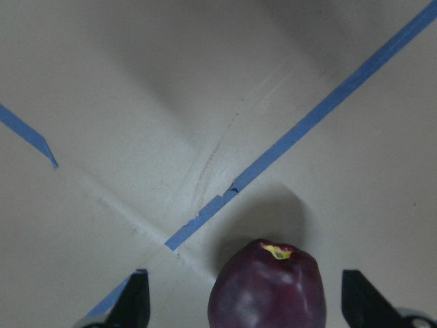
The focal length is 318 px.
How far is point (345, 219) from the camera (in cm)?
24.1
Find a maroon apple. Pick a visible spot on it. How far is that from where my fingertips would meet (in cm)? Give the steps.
Where the fingertips would meet: at (243, 278), depth ≈ 16.0 cm
Maroon apple: at (265, 288), depth ≈ 19.6 cm
Ahead = object depth − fingertip depth = 19.6 − 16.0 = 3.6 cm
Right of the fingertips ≈ 1.7 cm
Down from the fingertips ≈ 1.9 cm
Straight-line distance = √(ahead² + right² + down²) = √(3.6² + 1.7² + 1.9²) = 4.4 cm
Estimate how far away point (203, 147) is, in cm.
21.4
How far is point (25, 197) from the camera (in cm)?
22.3
